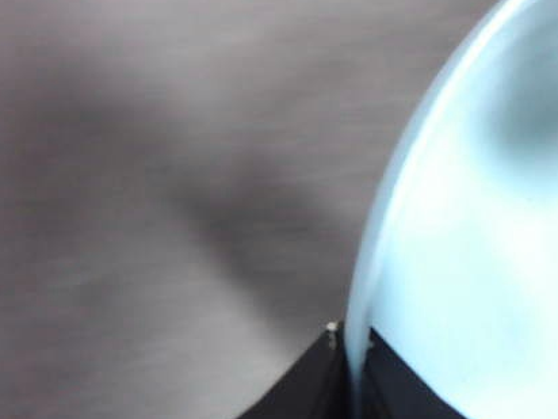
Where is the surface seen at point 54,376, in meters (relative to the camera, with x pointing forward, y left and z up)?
(0.281, 0.097, -0.073)

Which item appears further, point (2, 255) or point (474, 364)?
point (2, 255)

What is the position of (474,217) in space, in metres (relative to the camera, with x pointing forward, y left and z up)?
(0.155, -0.051, -0.002)

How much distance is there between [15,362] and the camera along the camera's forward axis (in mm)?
281

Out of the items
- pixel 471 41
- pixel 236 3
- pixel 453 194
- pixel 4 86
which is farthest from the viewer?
pixel 236 3

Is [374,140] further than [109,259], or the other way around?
[374,140]

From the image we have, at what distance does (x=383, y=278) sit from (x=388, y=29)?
0.230 meters

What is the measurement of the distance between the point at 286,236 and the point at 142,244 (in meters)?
0.067

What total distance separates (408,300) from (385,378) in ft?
0.150

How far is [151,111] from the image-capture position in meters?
0.312

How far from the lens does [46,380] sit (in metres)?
0.280

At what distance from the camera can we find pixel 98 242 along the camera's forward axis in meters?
0.296

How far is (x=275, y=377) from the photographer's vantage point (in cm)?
28.4

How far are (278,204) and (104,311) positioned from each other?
93 mm

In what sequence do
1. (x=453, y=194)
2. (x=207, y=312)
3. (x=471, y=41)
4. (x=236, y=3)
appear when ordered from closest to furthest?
(x=471, y=41) → (x=453, y=194) → (x=207, y=312) → (x=236, y=3)

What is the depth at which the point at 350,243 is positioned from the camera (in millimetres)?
302

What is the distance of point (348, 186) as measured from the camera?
0.309 meters

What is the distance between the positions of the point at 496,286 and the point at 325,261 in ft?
0.466

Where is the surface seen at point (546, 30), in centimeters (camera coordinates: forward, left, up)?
(15.3, -6.8, 4.6)

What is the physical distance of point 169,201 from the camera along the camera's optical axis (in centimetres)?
30.2

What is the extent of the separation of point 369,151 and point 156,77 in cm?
11.2

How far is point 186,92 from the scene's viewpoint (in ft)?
1.037
